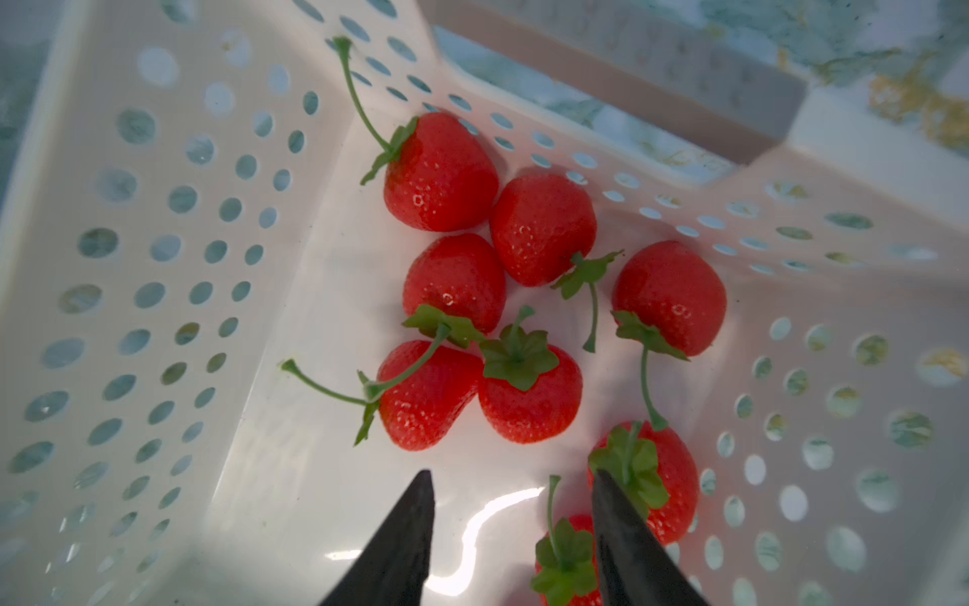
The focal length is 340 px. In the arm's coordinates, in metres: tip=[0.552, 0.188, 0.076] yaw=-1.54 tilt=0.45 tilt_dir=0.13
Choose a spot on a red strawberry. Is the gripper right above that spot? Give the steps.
Red strawberry: pixel (530, 388)
Spot straight below the gripper: (508, 448)
Offset right in the image: about 0.007 m
Offset up in the image: about 0.022 m
Image right, in the arm's axes = (cos(yaw), sin(yaw)) = (cos(-1.54), sin(-1.54)) = (0.031, -1.000)
Image up, in the arm's axes = (-sin(yaw), cos(yaw)) = (1.000, 0.031)
Move = offset right * image right + offset up * image up = 0.007 * (0.031, -1.000) + 0.022 * (1.000, 0.031) = (0.022, -0.006) m
Target = tip + move = (0.552, 0.188) + (0.022, -0.006) = (0.574, 0.182) m
Length of the move = sqrt(0.022^2 + (-0.006)^2) = 0.023 m
Lined up (within 0.02 m)? 0.023 >= 0.02, so no
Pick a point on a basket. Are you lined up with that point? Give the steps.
Basket: pixel (203, 253)
Spot straight below the gripper: (508, 448)
Offset right in the image: about -0.101 m
Offset up in the image: about 0.063 m
Image right, in the arm's axes = (cos(yaw), sin(yaw)) = (cos(-1.54), sin(-1.54)) = (0.031, -1.000)
Image up, in the arm's axes = (-sin(yaw), cos(yaw)) = (1.000, 0.031)
Move = offset right * image right + offset up * image up = -0.101 * (0.031, -1.000) + 0.063 * (1.000, 0.031) = (0.060, 0.103) m
Target = tip + move = (0.552, 0.188) + (0.060, 0.103) = (0.612, 0.291) m
Length of the move = sqrt(0.060^2 + 0.103^2) = 0.119 m
Lined up (within 0.02 m)? 0.119 >= 0.02, so no
